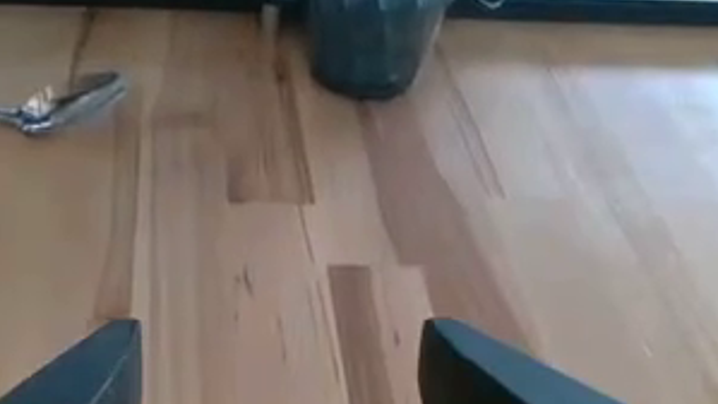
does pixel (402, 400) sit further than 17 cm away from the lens Yes
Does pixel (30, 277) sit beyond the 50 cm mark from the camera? No
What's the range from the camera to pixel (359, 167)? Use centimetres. 41.7 cm
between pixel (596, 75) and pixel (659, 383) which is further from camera Pixel (596, 75)
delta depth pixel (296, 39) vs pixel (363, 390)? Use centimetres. 18.0 cm
